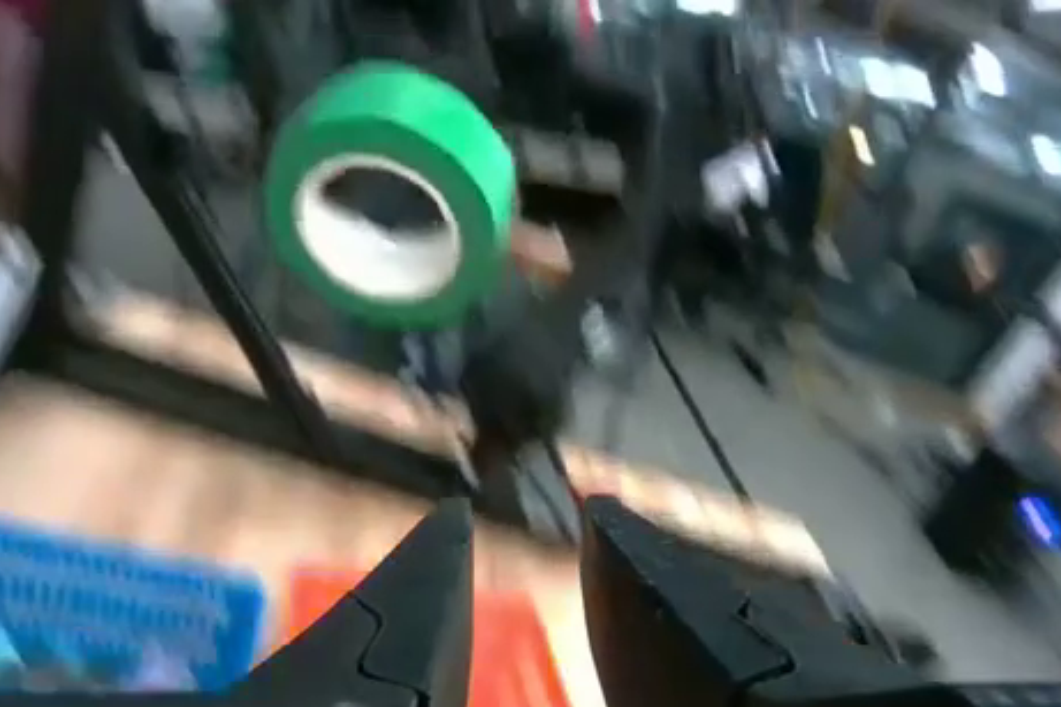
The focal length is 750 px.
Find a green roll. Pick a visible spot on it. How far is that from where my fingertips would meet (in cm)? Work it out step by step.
Where the fingertips would meet: pixel (541, 536), depth ≈ 10.9 cm
Green roll: pixel (390, 123), depth ≈ 17.5 cm
Forward = object depth - fingertip depth = 17.5 - 10.9 = 6.6 cm
Right of the fingertips ≈ -2.9 cm
Down from the fingertips ≈ -8.5 cm
Total distance = √(forward² + right² + down²) = √(6.6² + (-2.9)² + (-8.5)²) = 11.1 cm
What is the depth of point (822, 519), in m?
2.974
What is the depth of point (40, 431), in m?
0.513
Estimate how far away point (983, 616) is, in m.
2.730
